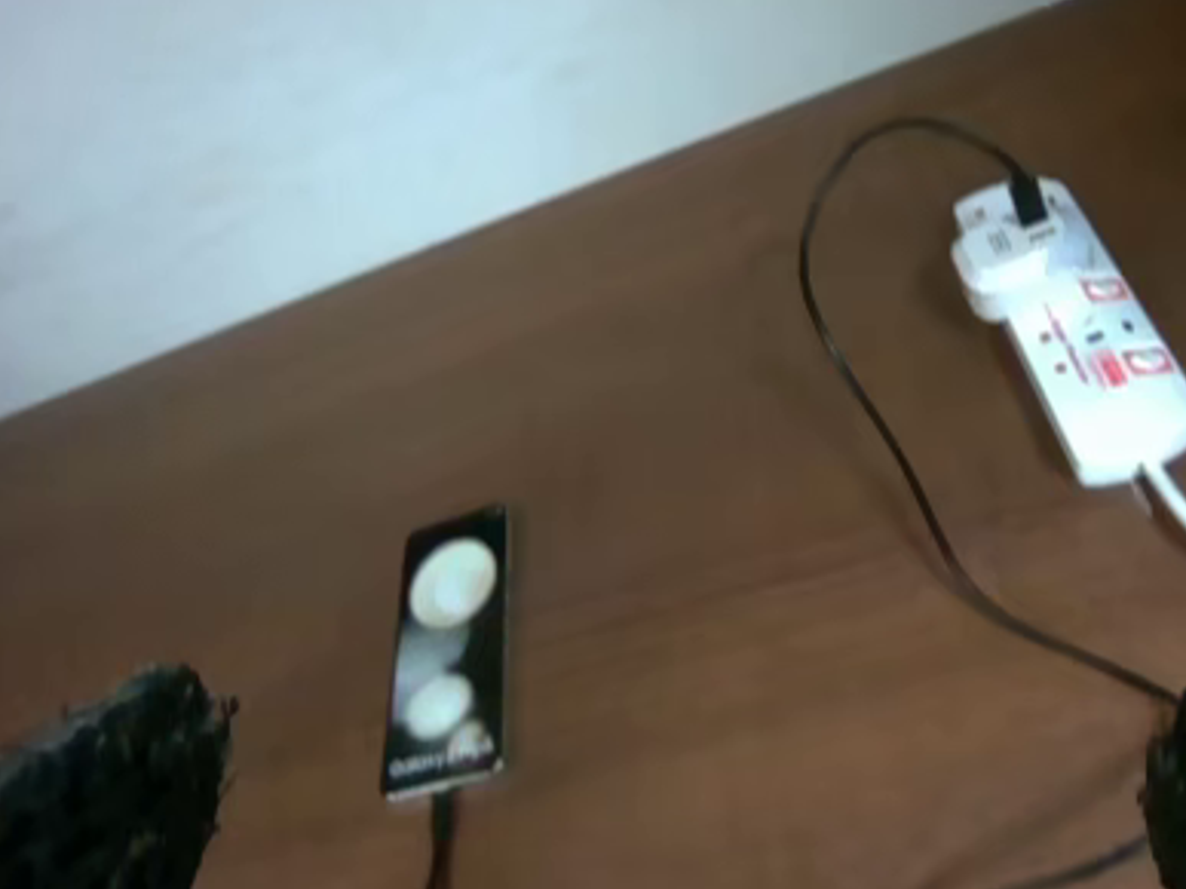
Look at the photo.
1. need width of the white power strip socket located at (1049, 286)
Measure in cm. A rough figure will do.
I'd say 7cm.
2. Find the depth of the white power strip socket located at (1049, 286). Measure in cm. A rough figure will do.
About 53cm.
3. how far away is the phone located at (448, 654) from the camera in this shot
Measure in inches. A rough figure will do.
22in from the camera.
